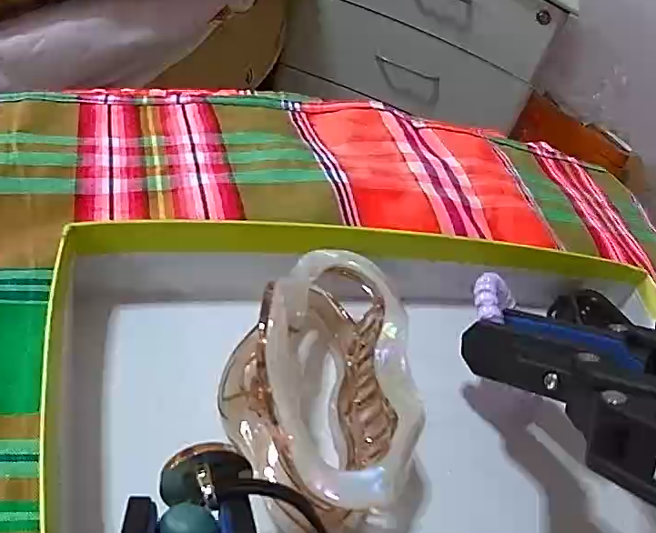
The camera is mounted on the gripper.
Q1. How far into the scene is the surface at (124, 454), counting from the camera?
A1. Around 14.4 cm.

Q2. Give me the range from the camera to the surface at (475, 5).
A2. Around 75.8 cm.

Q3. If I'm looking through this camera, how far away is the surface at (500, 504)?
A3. Around 17.6 cm.

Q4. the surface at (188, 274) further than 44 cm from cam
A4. No.

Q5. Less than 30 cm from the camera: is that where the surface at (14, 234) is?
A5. Yes.

